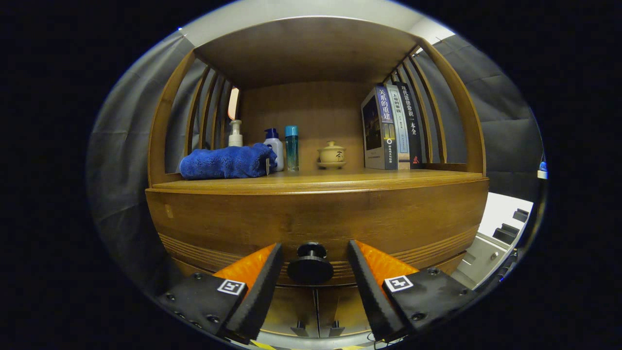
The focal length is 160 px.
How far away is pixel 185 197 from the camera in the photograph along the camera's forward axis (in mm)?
149

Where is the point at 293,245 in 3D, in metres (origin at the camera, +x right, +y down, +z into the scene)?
(-0.023, 0.083, 0.150)

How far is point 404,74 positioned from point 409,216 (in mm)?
439

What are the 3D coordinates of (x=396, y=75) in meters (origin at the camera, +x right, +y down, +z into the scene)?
(0.257, -0.368, 0.339)

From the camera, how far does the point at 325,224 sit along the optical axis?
0.484 ft

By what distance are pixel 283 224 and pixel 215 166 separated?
0.17 m

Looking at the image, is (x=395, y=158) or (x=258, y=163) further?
(x=395, y=158)

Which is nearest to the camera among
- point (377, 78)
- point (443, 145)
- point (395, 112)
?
point (443, 145)

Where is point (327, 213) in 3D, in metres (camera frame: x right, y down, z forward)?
(0.012, 0.041, 0.147)

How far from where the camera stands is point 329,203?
146 mm

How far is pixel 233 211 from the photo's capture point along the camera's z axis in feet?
0.49

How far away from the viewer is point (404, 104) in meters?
0.30

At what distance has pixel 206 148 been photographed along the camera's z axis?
32.7 centimetres

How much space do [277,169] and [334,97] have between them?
1.128ft

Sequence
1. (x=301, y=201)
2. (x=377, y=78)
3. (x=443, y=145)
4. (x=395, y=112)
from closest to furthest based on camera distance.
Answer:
(x=301, y=201)
(x=443, y=145)
(x=395, y=112)
(x=377, y=78)

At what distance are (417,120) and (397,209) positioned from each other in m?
0.30

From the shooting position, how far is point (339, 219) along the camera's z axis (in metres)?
0.15

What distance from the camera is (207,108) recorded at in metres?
0.30

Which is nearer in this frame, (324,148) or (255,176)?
(255,176)

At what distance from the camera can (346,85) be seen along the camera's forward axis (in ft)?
1.54

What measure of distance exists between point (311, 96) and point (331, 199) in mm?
481

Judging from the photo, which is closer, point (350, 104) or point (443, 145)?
point (443, 145)
